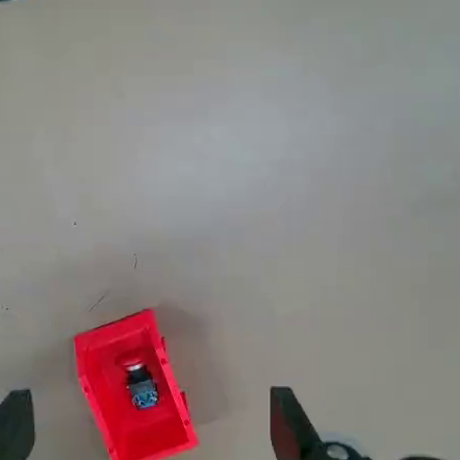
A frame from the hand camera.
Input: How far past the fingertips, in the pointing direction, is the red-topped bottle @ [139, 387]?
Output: around 15.4 inches
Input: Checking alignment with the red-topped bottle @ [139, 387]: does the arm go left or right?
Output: left
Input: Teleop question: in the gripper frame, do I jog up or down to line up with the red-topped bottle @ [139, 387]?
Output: down
